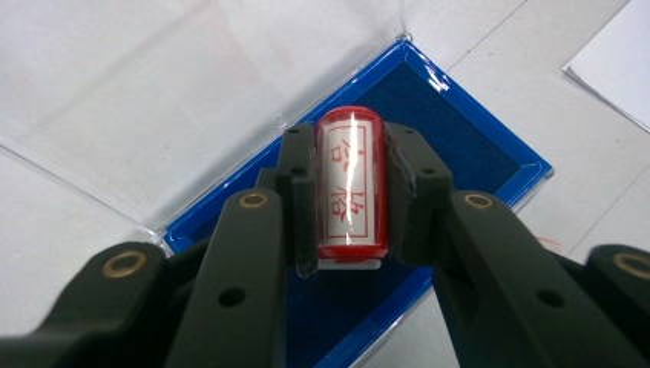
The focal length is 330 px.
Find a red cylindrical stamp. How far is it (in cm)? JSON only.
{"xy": [350, 164], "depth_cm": 10.2}
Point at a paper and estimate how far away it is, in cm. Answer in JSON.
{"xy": [607, 66], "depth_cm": 15.6}
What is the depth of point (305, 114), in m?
0.153
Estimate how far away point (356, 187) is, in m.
0.100
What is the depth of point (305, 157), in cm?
9.2
